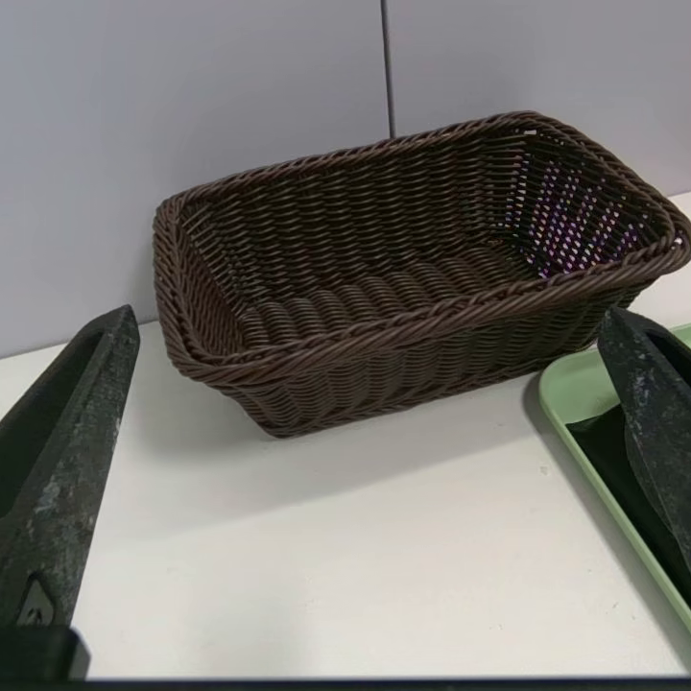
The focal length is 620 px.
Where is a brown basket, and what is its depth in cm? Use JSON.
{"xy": [386, 272], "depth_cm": 49.3}
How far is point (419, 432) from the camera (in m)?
0.384
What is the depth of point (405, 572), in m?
0.319
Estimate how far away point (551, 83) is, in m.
0.451
